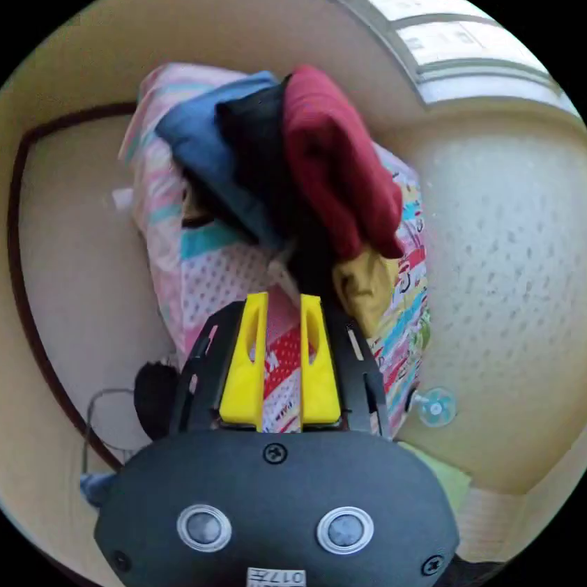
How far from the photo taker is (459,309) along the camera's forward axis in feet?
3.604

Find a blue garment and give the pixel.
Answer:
(204, 147)

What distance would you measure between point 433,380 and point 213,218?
1.869m

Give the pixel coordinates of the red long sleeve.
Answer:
[337,161]

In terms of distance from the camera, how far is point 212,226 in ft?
1.036

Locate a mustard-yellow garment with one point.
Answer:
[364, 286]

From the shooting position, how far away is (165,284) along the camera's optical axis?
11.77 inches

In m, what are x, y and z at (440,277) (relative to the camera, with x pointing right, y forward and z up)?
(1.030, 1.161, 0.122)

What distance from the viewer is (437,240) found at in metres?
1.117

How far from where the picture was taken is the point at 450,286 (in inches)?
44.30

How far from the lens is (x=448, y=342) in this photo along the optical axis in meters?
1.199

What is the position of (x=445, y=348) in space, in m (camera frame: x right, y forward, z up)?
(1.175, 1.221, -0.410)

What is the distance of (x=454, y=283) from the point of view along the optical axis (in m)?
1.099

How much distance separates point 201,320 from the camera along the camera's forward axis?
31.1cm

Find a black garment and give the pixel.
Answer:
(260,147)
